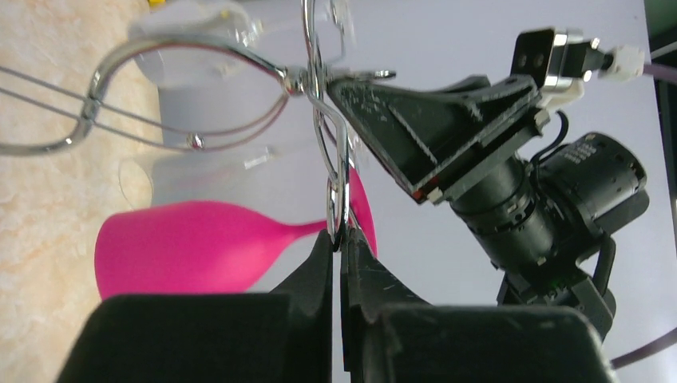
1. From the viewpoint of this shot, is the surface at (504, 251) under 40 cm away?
Yes
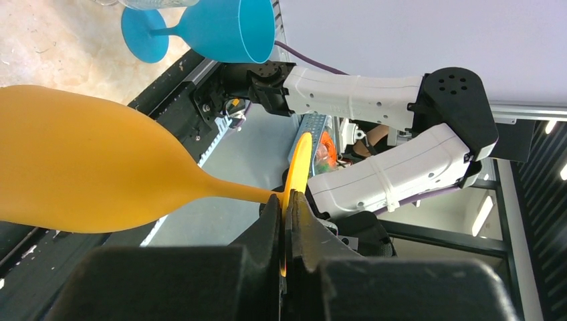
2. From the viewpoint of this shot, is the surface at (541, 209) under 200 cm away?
No
